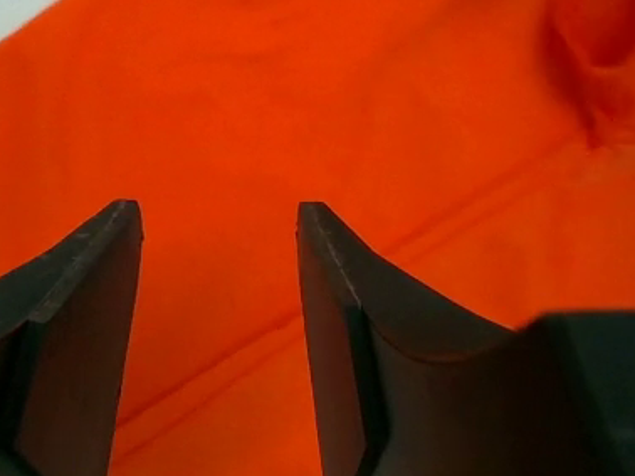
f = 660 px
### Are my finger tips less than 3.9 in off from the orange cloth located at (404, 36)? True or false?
false

